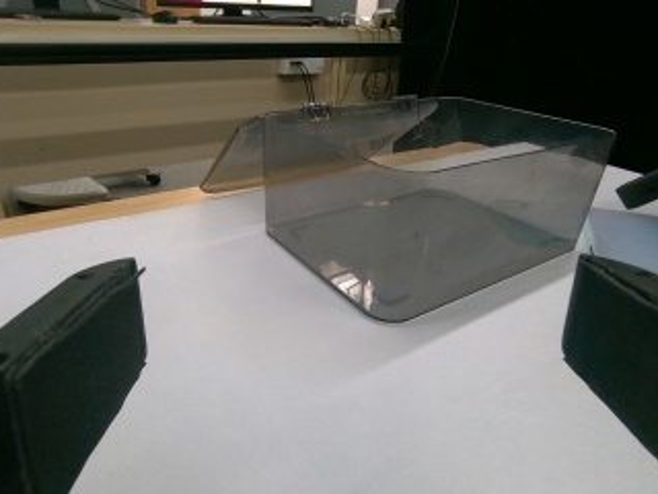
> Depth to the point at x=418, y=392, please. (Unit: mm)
230 mm
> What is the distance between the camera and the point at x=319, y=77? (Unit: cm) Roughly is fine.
158 cm
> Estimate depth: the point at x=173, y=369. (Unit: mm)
231 mm
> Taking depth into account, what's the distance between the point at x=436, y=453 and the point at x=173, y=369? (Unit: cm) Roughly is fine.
14 cm
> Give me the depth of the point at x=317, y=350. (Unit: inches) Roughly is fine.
10 in
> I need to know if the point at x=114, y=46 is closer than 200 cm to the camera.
yes
